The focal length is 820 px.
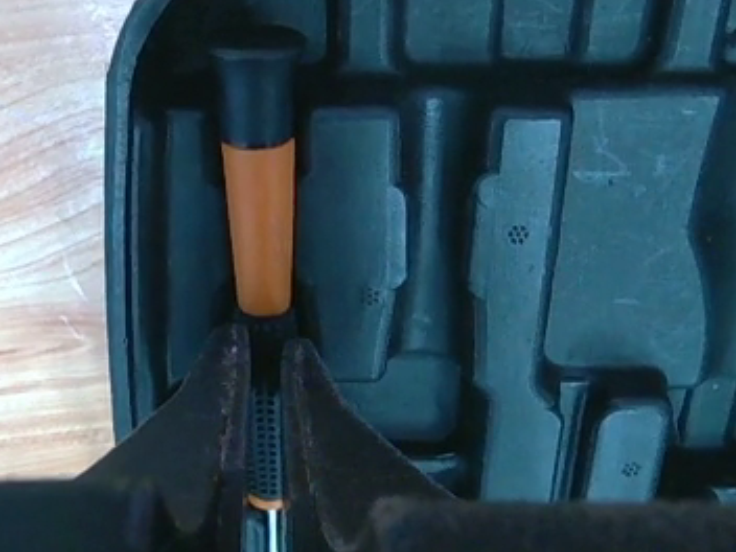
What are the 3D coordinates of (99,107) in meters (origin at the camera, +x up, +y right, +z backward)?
(0.032, -0.051, -0.148)

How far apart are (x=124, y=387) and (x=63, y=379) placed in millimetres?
44

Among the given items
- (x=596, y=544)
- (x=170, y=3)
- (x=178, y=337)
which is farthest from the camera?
(x=178, y=337)

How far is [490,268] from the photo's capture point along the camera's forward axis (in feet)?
0.477

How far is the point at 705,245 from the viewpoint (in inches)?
5.90

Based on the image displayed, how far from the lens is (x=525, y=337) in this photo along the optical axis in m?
0.152

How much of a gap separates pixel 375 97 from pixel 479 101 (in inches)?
0.67

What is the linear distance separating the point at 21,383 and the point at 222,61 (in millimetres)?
98

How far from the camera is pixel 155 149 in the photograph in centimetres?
12.9

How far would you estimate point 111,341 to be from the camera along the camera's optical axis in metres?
0.139

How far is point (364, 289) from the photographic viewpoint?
14.6cm

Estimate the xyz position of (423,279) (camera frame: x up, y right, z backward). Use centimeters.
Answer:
(0.0, 1.0, -14.8)

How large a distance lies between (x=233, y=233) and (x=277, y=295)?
13 millimetres

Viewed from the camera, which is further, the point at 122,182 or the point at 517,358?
the point at 517,358

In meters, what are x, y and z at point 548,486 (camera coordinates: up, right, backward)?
(-0.040, 0.034, -0.163)

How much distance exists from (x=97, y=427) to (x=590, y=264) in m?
0.113

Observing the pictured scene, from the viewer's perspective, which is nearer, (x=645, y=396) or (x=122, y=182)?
(x=122, y=182)

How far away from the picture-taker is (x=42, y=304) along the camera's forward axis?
6.60 inches

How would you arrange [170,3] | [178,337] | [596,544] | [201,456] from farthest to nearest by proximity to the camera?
[178,337] → [170,3] → [201,456] → [596,544]

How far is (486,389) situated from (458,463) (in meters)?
0.018

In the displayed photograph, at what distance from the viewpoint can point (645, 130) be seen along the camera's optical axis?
0.139m

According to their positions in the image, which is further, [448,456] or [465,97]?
[448,456]

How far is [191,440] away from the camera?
0.090 m
